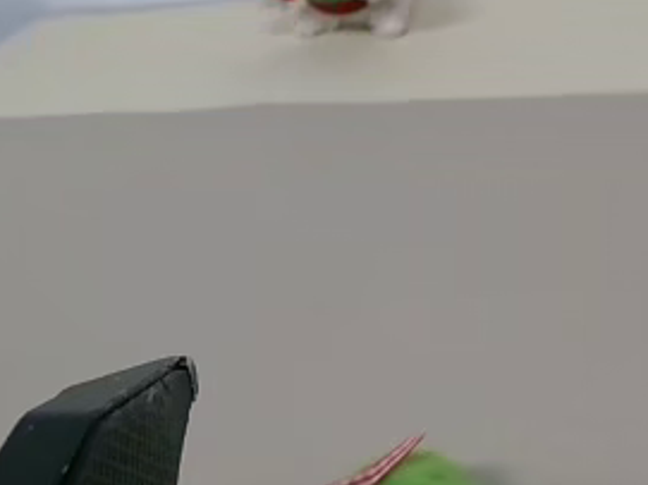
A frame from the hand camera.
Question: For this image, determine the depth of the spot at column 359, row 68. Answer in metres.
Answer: 0.614

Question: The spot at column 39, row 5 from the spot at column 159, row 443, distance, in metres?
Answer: 0.858

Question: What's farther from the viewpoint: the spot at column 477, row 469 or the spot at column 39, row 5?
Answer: spot at column 39, row 5

